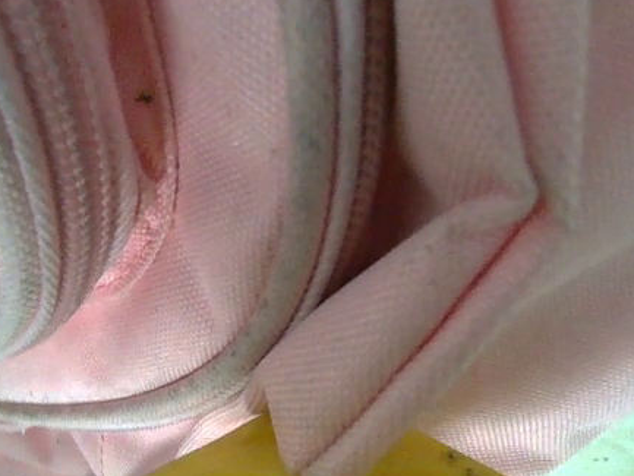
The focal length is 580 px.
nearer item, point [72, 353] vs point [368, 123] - point [368, 123]
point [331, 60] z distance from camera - 0.077m
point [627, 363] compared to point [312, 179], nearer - point [312, 179]
